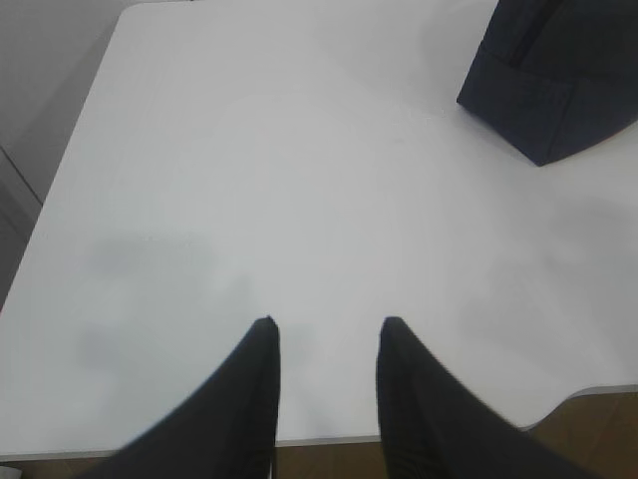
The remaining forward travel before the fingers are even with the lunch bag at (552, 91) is 35 centimeters.
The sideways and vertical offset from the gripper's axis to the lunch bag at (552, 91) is 20 centimeters to the right and 3 centimeters up.
